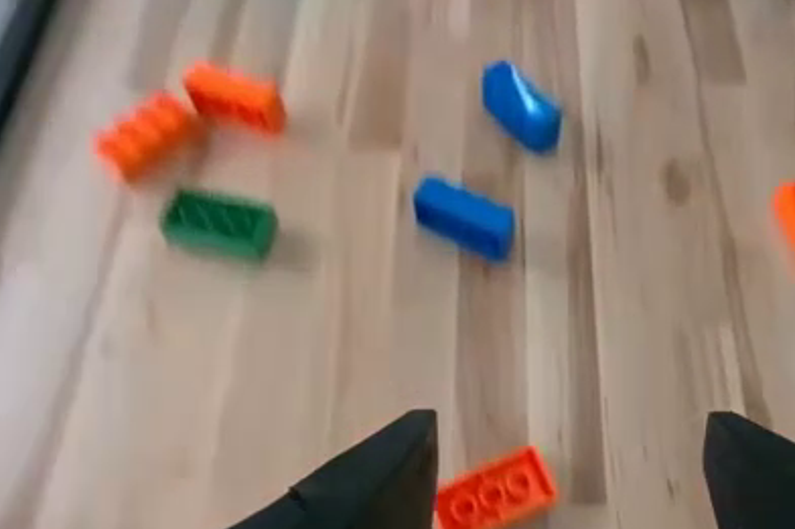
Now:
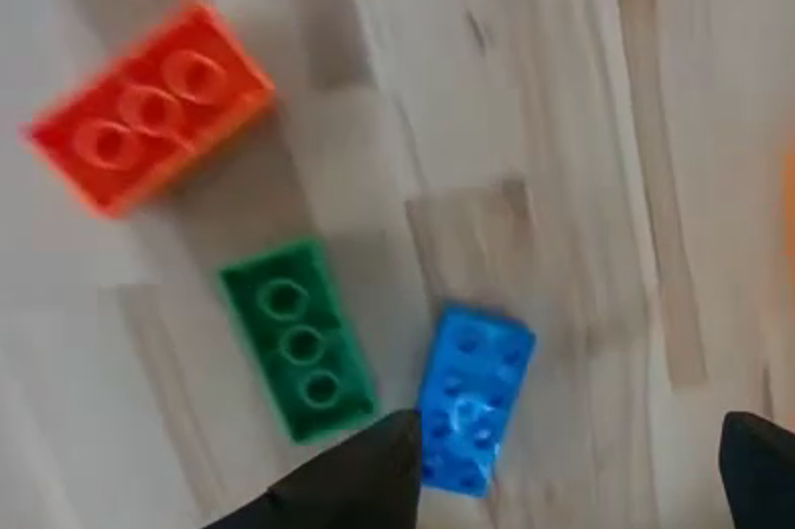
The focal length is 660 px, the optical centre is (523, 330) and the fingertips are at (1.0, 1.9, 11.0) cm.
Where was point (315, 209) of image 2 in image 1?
out of view
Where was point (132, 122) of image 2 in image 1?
[481, 499]
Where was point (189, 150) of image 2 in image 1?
[501, 520]
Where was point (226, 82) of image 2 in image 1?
[531, 488]
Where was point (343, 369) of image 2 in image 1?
out of view
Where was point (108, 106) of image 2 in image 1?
[474, 487]
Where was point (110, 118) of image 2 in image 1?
[472, 494]
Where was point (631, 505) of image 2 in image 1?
out of view
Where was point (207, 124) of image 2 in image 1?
[518, 507]
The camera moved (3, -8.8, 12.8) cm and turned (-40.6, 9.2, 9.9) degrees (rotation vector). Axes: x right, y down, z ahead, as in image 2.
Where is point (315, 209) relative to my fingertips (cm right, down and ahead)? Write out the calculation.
Same point in image 1: out of view, so can't triangulate
Estimated depth ≈ 22.6 cm
Right of the camera = (x - centre x) · depth / focal length = (315 - 523) · 22.6 / 660 = -7.1 cm
Down from the camera = (y - centre y) · depth / focal length = (209 - 330) · 22.6 / 660 = -4.1 cm
From the fingertips = (right, down, depth) - fingertips = (-7.1, -4.1, 22.6) - (1.0, 1.9, 11.0) = (-8.1, -6.0, 11.6) cm
Between the fingers? no
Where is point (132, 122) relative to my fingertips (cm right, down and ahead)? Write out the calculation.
Same point in image 1: (481, 499)
Lens distortion: small
Corrected for the turn = (481, 499) rotated by (40.6, -9.2, -9.9) degrees = (349, 21)
Parallax in x = 349 - 132 = 217 px
Pixels from centre = 349 - 523 = -174 px
Depth = (focal length · move right - pixels from centre · move ahead) / parallax = (660 · 3 - (-174) · 12.8) / 217 = (1980 - (-2227.2)) / 217 = 4207.2 / 217 = 19.4 cm
Right of the camera = (x - centre x) · depth / focal length = (132 - 523) · 19.4 / 660 = -11.5 cm
Down from the camera = (y - centre y) · depth / focal length = (122 - 330) · 19.4 / 660 = -6.1 cm
From the fingertips = (right, down, depth) - fingertips = (-11.5, -6.1, 19.4) - (1.0, 1.9, 11.0) = (-12.5, -8.0, 8.4) cm
Between the fingers? no
